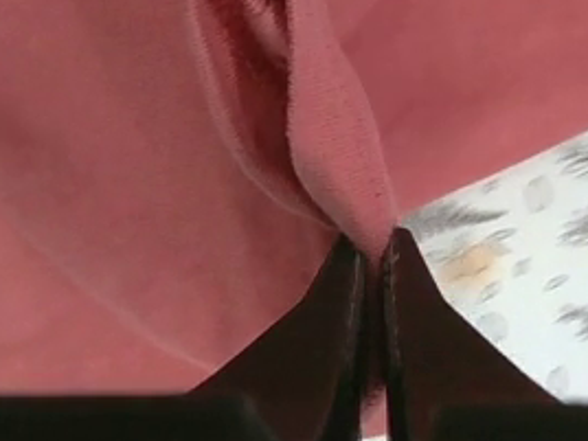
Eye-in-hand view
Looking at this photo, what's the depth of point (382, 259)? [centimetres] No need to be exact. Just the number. 13
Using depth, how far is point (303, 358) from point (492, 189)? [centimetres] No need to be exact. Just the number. 17
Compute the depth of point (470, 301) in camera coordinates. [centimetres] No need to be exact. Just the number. 26
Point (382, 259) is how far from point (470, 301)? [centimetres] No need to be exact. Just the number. 14
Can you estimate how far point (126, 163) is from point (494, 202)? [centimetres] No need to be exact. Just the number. 10
